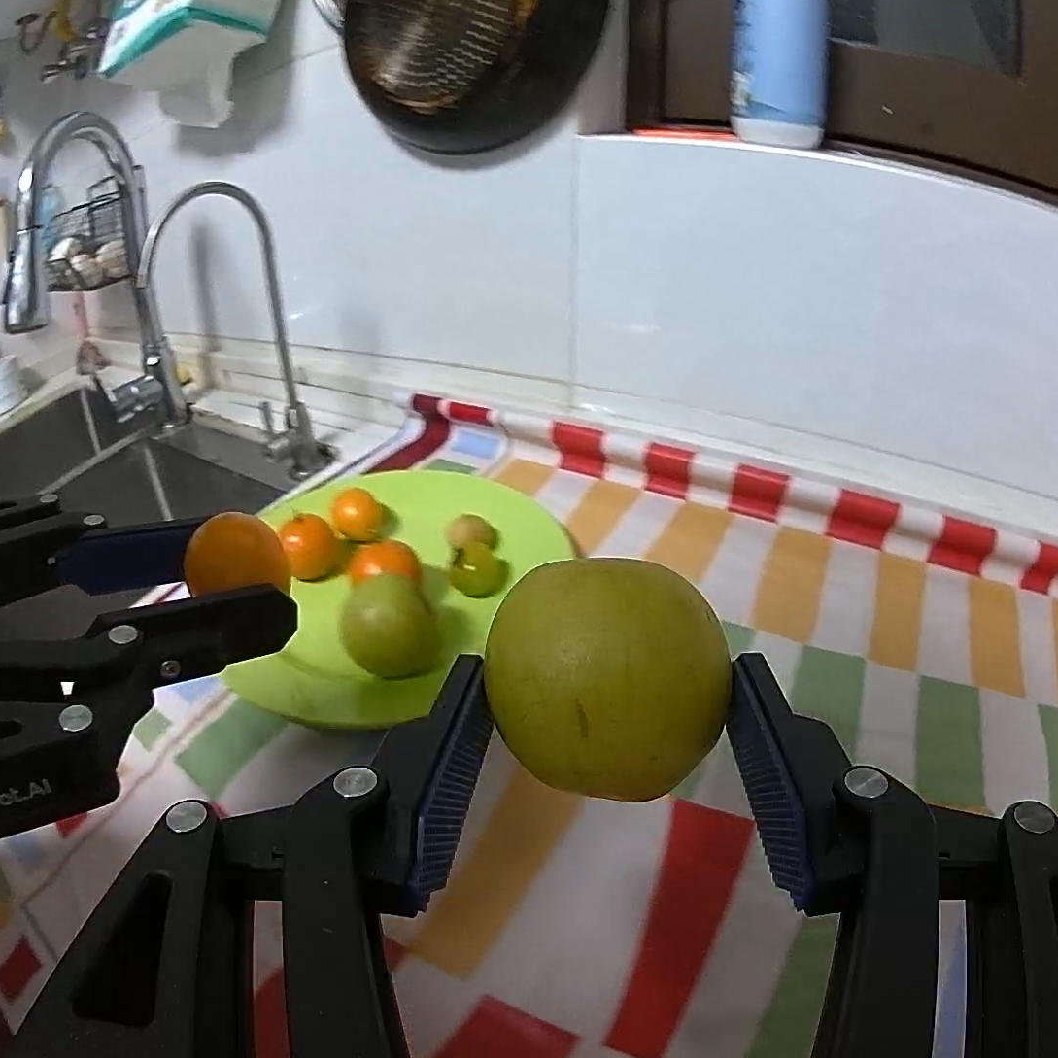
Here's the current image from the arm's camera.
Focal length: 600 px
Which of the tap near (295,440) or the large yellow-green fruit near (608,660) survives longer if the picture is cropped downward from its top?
The large yellow-green fruit.

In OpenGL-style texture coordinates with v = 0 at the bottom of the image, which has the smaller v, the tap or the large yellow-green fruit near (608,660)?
The large yellow-green fruit.

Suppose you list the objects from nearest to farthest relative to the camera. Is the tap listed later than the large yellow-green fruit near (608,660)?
Yes.

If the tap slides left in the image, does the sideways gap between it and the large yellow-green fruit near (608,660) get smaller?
No.

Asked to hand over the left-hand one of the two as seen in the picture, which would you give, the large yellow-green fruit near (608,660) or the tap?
The tap.

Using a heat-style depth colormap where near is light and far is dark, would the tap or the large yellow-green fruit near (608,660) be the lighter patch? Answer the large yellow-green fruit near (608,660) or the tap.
The large yellow-green fruit.

